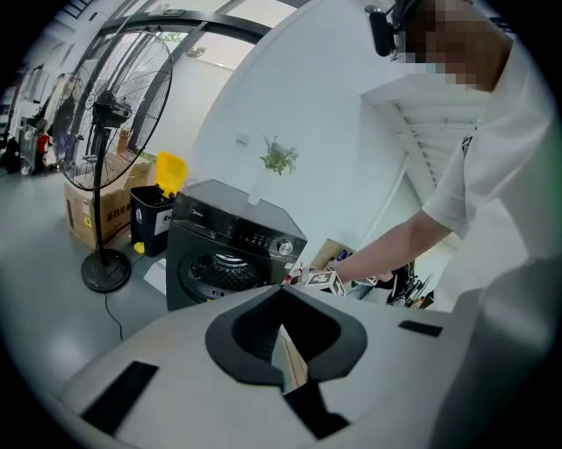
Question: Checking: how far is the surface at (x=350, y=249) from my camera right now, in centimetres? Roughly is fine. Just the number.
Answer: 176

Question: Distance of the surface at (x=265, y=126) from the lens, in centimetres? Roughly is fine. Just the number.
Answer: 100

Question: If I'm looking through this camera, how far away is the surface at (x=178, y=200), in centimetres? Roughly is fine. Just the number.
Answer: 43

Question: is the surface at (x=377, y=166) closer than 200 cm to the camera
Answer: yes

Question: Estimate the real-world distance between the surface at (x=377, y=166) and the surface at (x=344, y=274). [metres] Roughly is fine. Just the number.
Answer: 1.67

